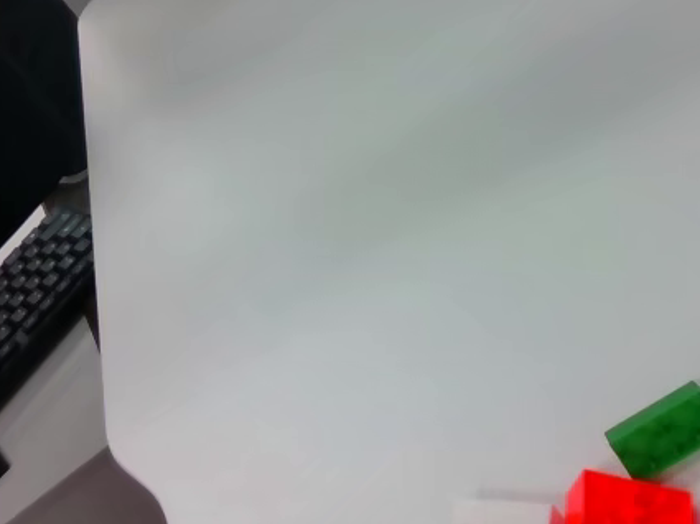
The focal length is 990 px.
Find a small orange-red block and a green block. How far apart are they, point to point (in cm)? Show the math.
Small orange-red block: pixel (615, 514), depth: about 28.1 cm
Green block: pixel (681, 424), depth: about 29.5 cm
Offset in the image plane: about 3.2 cm
Depth offset = 29.5 - 28.1 = 1.4 cm
Straight-line distance = sqrt(offset in the image plane^2 + depth offset^2) = sqrt(3.2^2 + 1.4^2) = 3.5 cm
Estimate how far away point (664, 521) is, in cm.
27.9
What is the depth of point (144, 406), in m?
0.419
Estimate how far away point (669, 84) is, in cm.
39.4
